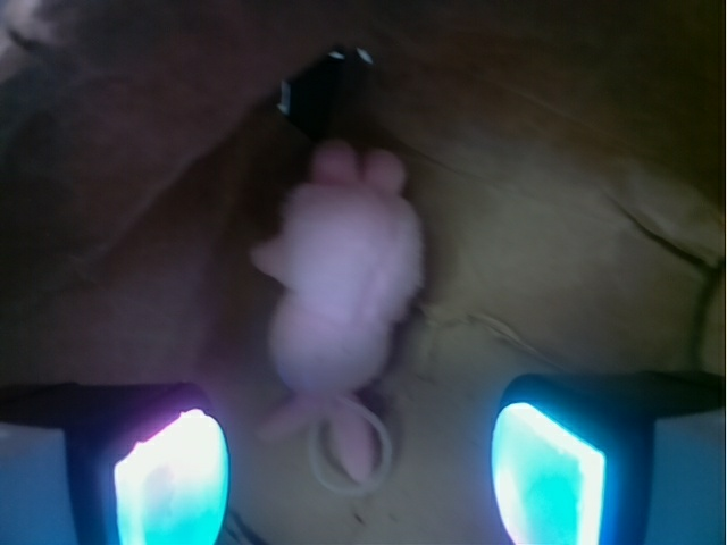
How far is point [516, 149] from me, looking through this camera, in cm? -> about 12.4 cm
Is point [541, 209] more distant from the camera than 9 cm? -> yes
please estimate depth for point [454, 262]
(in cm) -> about 13.0 cm
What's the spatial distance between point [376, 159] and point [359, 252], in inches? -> about 1.1 in
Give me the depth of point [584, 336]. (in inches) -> about 4.7 in
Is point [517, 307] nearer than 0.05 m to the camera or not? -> no
